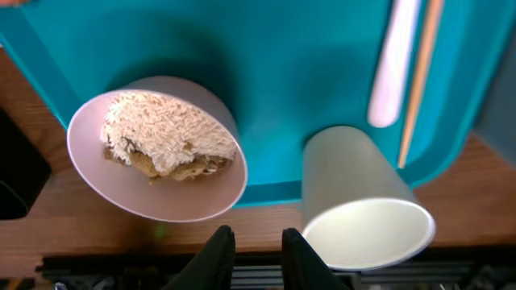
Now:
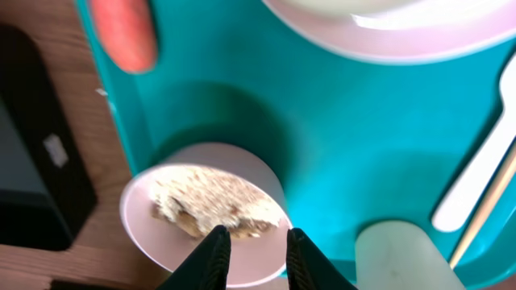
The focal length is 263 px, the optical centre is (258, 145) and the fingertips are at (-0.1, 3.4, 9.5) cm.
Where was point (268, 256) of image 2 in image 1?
[226, 191]
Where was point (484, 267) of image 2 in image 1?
[428, 159]
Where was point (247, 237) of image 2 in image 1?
[203, 172]
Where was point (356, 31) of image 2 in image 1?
out of view
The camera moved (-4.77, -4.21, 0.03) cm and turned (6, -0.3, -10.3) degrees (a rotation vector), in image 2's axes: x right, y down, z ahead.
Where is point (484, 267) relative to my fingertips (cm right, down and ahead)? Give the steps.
Match in image 1: (428, 159)
Lens distortion: small
With the camera's turn undone = (428, 159) rotated by (-6, 0.3, 10.3) degrees = (425, 218)
Shift in x = 425 - 484 = -59 px
Pixels from centre = 425 - 258 = 167 px
Depth = (focal length * move right - pixels from centre * move ahead) / shift = (263 * (-4.77) - 167 * 0.03) / (-59) = (-1254.51 - 5.01) / (-59) = -1259.52 / (-59) = 21.3 cm
Right of the camera ≈ 18.5 cm
Down from the camera ≈ 10.1 cm
From the fingertips = (right, down, depth) - fingertips = (18.5, 10.1, 21.3) - (-0.1, 3.4, 9.5) = (18.6, 6.7, 11.8) cm
Between the fingers? no
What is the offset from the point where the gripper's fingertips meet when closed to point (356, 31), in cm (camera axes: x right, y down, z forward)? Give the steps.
Match in image 1: out of view, so can't triangulate
Depth by eye ≈ 12.8 cm
Right of the camera = (x - centre x) * depth / focal length = (356 - 258) * 12.8 / 263 = 4.8 cm
Down from the camera = (y - centre y) * depth / focal length = (31 - 145) * 12.8 / 263 = -5.5 cm
From the fingertips = (right, down, depth) - fingertips = (4.8, -5.5, 12.8) - (-0.1, 3.4, 9.5) = (4.9, -8.9, 3.3) cm
Between the fingers? no
